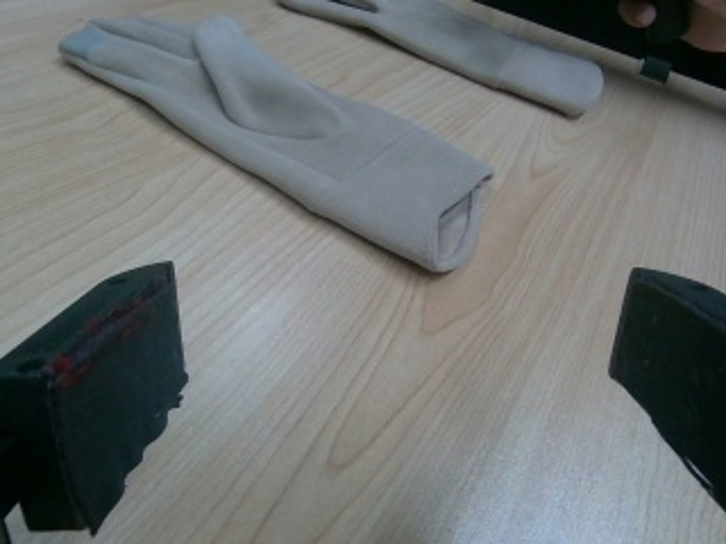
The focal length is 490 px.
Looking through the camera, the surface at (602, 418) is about 6 inches away.
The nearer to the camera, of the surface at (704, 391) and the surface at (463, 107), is the surface at (704, 391).
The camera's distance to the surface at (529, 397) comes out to 6 inches.
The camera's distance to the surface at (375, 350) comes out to 7 inches.
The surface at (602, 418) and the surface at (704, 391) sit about 4 inches from each other.
